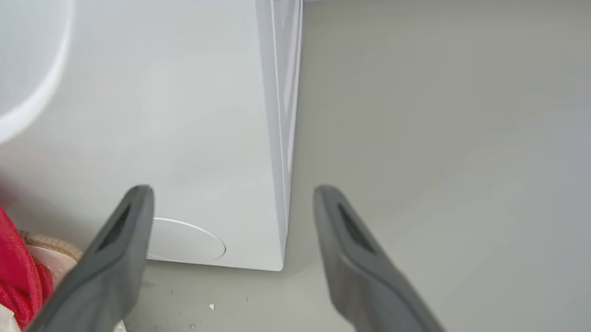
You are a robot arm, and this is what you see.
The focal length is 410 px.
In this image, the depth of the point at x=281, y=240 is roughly 41.4 cm.
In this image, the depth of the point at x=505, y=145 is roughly 59.7 cm.
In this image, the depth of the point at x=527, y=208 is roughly 53.7 cm.
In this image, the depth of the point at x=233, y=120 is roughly 26.0 cm.
